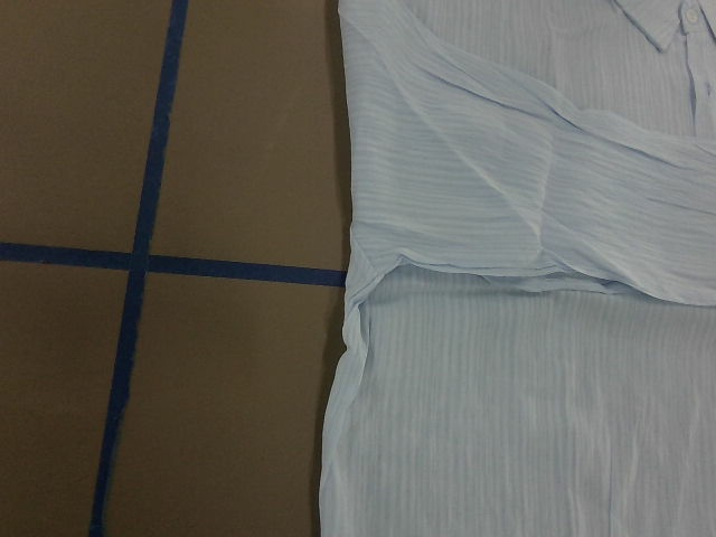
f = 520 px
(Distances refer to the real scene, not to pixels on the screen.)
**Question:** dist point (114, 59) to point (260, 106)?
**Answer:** Looks like 91 millimetres.

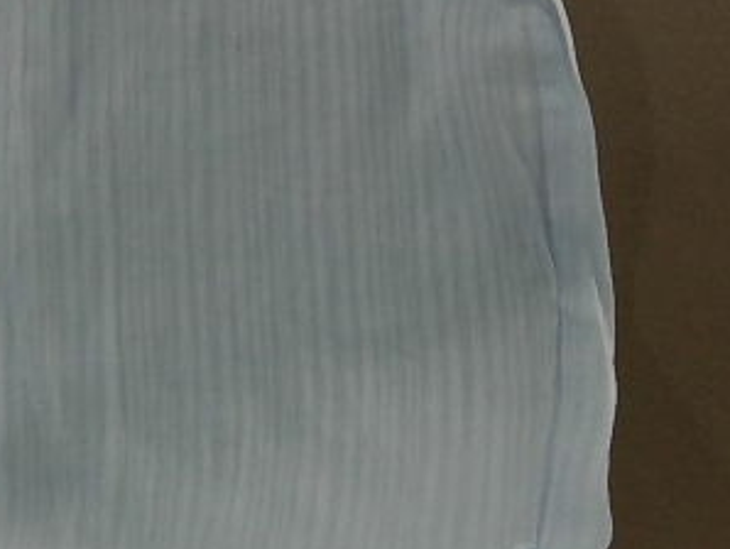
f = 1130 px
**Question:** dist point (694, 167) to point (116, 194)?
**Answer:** Looks like 153 millimetres.

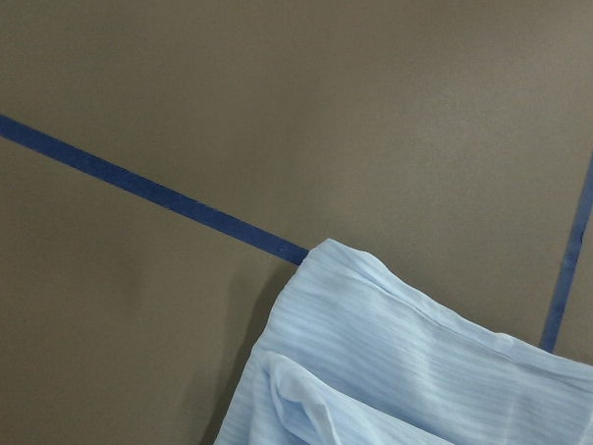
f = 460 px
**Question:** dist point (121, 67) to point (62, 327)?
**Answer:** Looks like 135 millimetres.

